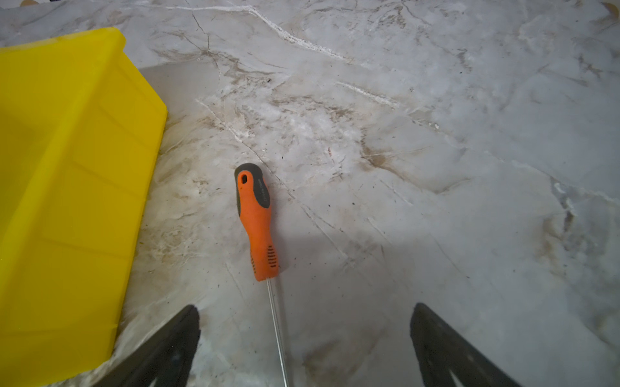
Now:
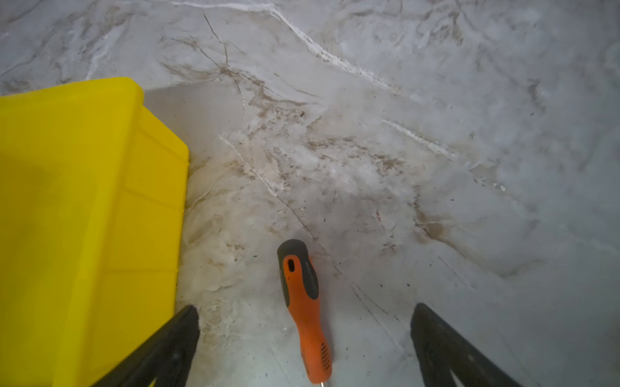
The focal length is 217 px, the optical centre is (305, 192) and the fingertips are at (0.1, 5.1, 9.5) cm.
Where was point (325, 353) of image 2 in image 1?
[272, 254]
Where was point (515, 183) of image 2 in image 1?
[447, 122]
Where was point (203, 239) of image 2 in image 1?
[172, 177]
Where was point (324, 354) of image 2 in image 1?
[271, 254]
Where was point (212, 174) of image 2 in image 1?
[186, 127]
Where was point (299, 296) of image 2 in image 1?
[249, 203]
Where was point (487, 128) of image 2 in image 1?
[424, 84]
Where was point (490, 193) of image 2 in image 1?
[425, 130]
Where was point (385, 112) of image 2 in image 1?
[339, 76]
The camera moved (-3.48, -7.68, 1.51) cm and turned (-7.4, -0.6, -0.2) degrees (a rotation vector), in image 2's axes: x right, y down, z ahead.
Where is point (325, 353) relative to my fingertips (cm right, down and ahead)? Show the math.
Same point in image 1: (272, 254)
Lens distortion: small
Corrected for the turn = (272, 254) rotated by (7.4, 0.6, 0.2) degrees = (275, 224)
Parallax in y = 224 − 353 = -129 px
Pixels from centre = 224 − 192 = 32 px
Depth = (focal length × move down − pixels from centre × move ahead) / parallax = (217 × (-7.68) − 32 × 1.51) / (-129) = (-1666.56 − 48.32) / (-129) = -1714.88 / (-129) = 13.3 cm
Right of the camera ≈ 1.2 cm
Down from the camera ≈ 9.3 cm
Offset = (right, down, depth) − fingertips = (1.2, 9.3, 13.3) − (0.1, 5.1, 9.5) = (1.1, 4.2, 3.8) cm
Between the fingers? no
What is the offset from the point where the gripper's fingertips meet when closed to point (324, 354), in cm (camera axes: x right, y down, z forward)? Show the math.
Same point in image 1: (271, 254)
Lens distortion: small
Corrected for the turn = (271, 254) rotated by (7.4, 0.6, 0.2) degrees = (274, 224)
Parallax in y = 224 − 354 = -130 px
Pixels from centre = 224 − 192 = 32 px
Depth = (focal length × move down − pixels from centre × move ahead) / parallax = (217 × (-7.68) − 32 × 1.51) / (-130) = (-1666.56 − 48.32) / (-130) = -1714.88 / (-130) = 13.2 cm
Right of the camera ≈ 1.1 cm
Down from the camera ≈ 9.2 cm
Offset = (right, down, depth) − fingertips = (1.1, 9.2, 13.2) − (0.1, 5.1, 9.5) = (1.0, 4.1, 3.7) cm
Between the fingers? no
